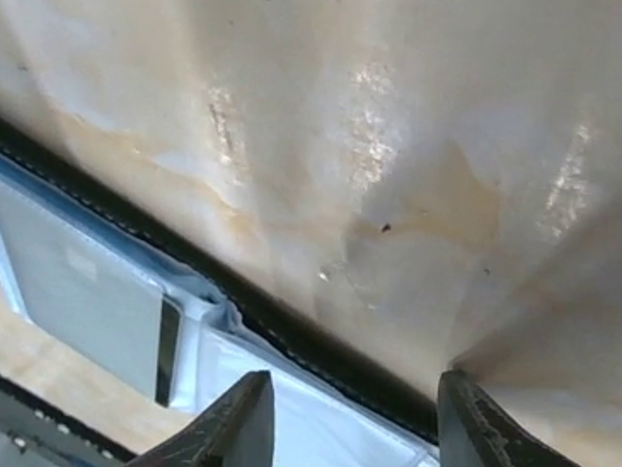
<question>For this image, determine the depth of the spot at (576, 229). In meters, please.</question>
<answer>0.097</answer>
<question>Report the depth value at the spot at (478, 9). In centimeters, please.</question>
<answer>8.2</answer>
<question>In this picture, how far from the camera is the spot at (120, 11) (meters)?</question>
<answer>0.119</answer>
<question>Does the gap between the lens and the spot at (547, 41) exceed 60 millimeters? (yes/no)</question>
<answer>Yes.</answer>
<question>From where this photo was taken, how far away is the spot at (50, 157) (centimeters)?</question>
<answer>17.0</answer>
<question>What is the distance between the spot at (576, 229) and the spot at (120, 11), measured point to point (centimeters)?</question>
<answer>7.7</answer>
